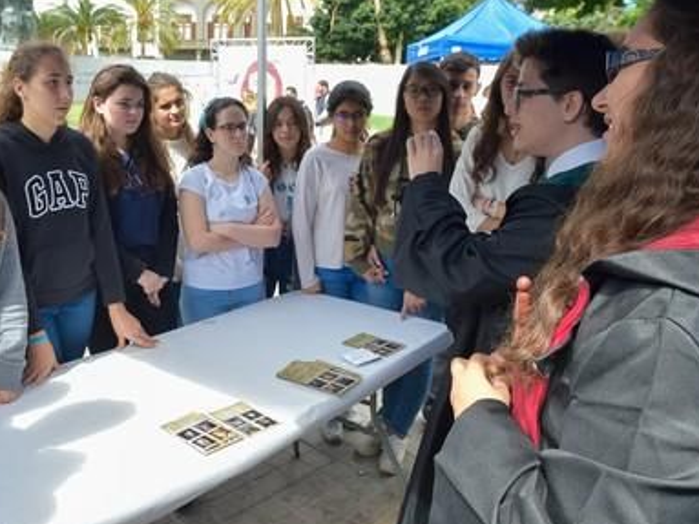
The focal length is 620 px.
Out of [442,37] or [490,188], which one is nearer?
[490,188]

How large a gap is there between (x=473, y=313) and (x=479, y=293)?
15 cm

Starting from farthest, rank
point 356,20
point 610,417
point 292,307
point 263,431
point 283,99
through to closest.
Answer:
point 356,20
point 283,99
point 292,307
point 263,431
point 610,417

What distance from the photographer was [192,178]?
2986 millimetres

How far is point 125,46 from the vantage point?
41.6 m

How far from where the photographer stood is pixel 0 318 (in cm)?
193

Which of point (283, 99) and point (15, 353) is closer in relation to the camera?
point (15, 353)

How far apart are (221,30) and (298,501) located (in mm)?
53000

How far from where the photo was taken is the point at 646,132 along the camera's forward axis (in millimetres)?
1102

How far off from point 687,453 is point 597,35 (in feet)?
4.37

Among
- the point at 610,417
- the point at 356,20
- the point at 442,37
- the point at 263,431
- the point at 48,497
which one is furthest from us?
the point at 356,20

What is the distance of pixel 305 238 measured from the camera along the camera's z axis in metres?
3.40

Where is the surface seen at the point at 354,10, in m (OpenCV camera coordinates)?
(0.19, -15.24, 37.41)

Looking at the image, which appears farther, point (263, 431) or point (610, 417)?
point (263, 431)

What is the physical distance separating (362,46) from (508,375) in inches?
1538

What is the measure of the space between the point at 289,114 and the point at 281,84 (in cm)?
548

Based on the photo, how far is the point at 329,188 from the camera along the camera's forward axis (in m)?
3.35

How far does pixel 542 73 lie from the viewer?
177 cm

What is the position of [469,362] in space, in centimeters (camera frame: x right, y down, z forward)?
(24, 21, 136)

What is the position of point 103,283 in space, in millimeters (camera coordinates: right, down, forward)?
(-1085, 98, 2584)

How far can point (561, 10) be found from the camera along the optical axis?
2647 centimetres

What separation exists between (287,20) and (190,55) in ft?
67.8

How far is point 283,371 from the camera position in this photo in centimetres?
221
